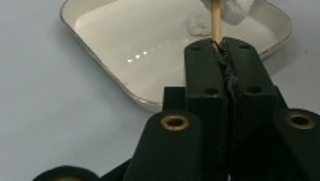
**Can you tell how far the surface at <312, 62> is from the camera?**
Around 10.3 inches

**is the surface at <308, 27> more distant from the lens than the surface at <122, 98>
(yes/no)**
Yes

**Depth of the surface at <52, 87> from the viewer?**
Around 9.9 inches

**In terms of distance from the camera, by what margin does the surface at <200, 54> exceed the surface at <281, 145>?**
Around 1.2 inches

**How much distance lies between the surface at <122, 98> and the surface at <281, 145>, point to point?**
Around 7.2 inches

